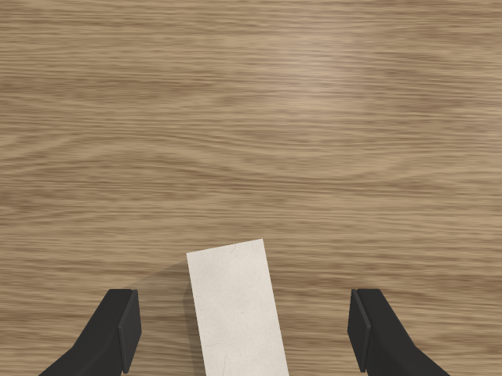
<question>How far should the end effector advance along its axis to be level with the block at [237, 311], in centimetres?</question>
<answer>5.6 centimetres.</answer>
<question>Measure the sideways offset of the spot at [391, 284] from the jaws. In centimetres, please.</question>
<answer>For the spot at [391, 284]: 8.9 centimetres right.</answer>
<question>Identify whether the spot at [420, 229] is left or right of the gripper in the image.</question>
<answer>Right, no doubt.</answer>
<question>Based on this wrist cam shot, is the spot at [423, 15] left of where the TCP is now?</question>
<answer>No</answer>
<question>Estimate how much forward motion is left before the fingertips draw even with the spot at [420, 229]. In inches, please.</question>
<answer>4.5 inches along the approach axis.</answer>
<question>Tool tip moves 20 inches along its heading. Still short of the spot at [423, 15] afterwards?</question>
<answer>No</answer>
